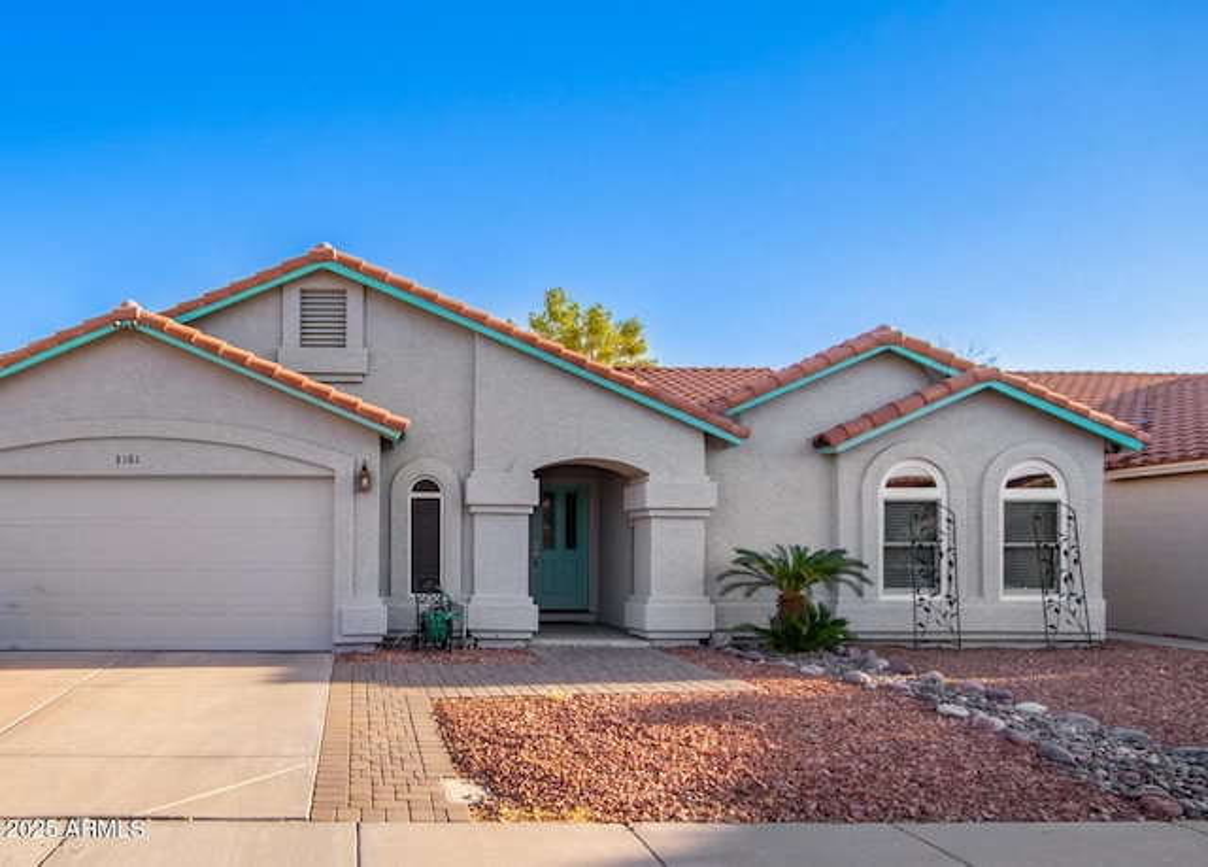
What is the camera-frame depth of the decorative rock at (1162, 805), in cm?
787.9
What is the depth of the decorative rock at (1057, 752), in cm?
914.1
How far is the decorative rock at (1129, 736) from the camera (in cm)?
1012.5
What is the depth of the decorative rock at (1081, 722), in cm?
1064.8
